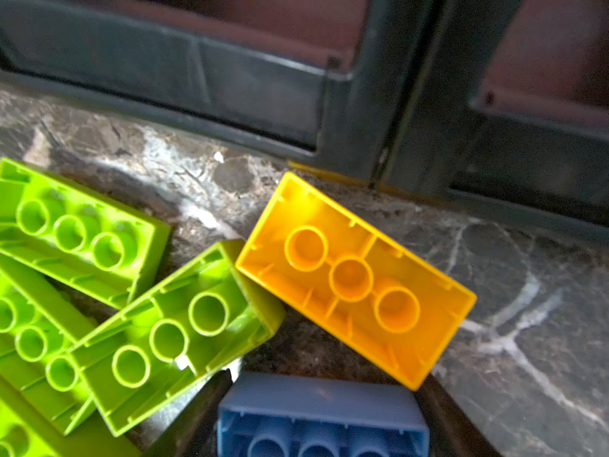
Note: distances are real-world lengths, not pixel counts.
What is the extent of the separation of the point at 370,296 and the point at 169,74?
0.077 m

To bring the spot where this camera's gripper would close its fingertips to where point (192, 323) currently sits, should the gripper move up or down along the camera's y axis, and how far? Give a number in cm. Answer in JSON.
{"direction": "up", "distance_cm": 2.5}

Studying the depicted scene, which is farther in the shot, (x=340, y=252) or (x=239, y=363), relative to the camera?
(x=239, y=363)

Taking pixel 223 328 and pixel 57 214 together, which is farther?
pixel 57 214

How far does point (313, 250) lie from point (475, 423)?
0.088 metres

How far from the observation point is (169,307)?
3.45 inches

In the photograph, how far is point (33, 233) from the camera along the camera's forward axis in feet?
0.330

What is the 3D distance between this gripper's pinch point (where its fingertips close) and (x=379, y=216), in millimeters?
62

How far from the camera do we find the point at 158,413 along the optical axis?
0.356 feet

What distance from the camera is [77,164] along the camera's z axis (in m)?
0.112

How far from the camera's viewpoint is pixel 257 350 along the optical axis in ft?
0.334

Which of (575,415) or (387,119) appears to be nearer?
(387,119)

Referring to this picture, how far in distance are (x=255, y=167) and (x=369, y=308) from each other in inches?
2.52

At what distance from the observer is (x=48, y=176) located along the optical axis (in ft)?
0.330

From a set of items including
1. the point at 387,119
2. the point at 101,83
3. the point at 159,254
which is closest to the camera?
the point at 387,119

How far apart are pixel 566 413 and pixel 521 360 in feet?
0.080

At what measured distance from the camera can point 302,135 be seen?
6.4 centimetres

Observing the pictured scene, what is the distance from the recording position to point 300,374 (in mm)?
100

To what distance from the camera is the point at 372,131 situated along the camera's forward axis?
0.054 metres

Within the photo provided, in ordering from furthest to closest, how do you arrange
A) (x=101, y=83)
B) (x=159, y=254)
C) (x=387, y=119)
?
1. (x=159, y=254)
2. (x=101, y=83)
3. (x=387, y=119)

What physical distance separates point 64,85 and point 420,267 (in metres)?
0.110

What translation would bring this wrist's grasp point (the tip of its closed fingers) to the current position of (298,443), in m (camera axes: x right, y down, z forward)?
(-0.006, 0.006, -0.019)

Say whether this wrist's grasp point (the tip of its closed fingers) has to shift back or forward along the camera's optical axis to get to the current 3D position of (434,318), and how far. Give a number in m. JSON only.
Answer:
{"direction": "back", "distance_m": 0.020}

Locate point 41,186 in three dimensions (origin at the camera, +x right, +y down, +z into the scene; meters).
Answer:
(-0.100, -0.015, 0.104)

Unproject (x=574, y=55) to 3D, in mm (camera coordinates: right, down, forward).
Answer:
(90, -54, 82)

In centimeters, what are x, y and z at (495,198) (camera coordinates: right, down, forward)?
(4.5, -0.7, 5.8)
